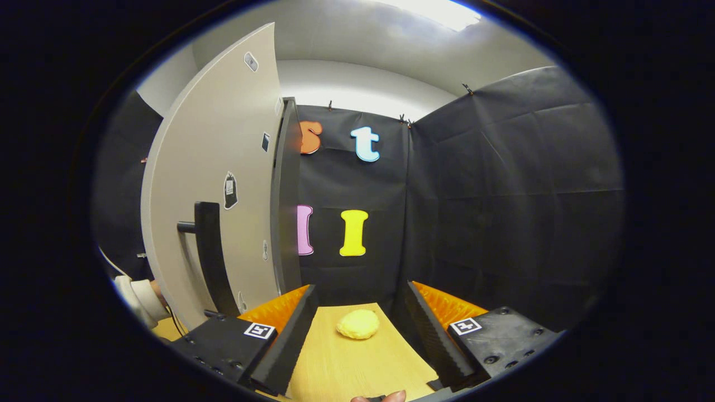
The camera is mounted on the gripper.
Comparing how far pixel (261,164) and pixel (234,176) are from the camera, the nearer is pixel (234,176).
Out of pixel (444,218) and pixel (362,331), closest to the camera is pixel (362,331).
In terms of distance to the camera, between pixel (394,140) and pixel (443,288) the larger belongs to pixel (394,140).
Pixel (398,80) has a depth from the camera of 133.8cm.
